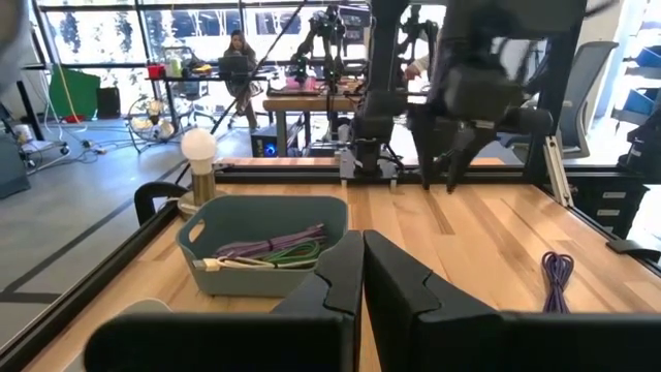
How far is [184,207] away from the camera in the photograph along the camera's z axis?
23.91 inches

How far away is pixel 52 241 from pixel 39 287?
0.561 m

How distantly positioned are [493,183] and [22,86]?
476.4cm

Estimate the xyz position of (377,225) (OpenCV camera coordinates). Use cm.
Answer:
(7.7, 6.3, 57.7)

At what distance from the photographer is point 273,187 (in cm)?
74.4

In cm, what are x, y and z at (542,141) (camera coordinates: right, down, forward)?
(43.7, -10.1, 69.1)

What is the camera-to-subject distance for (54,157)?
365.8cm

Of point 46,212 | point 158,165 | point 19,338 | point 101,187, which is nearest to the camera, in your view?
point 19,338

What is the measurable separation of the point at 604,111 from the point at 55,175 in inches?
234.44

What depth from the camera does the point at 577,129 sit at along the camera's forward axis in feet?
6.897

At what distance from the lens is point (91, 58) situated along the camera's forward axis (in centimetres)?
419.7

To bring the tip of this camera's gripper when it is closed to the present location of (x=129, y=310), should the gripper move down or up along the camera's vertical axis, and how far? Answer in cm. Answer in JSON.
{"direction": "down", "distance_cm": 8.5}

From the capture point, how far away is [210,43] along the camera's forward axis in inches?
162.06

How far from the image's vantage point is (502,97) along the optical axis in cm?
28.2

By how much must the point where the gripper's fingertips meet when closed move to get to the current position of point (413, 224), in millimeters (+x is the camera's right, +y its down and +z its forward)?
(130, 42, 469)

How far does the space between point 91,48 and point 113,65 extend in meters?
0.318

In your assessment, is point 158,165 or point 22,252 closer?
point 22,252

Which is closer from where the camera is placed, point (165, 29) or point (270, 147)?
point (270, 147)

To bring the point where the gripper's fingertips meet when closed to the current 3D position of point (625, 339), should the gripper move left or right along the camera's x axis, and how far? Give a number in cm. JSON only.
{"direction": "right", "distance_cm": 2.1}

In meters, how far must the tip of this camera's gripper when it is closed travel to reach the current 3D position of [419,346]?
0.053

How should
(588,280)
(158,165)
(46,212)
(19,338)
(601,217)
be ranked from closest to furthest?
(19,338) → (588,280) → (601,217) → (46,212) → (158,165)

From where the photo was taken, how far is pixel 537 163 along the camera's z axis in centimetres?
71.2

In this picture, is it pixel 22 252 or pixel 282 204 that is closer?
pixel 282 204

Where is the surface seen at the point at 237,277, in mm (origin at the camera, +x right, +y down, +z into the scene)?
(-112, 103, 391)

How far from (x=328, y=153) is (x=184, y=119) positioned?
2.411 m

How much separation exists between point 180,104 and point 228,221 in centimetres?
422.0

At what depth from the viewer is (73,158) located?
12.248ft
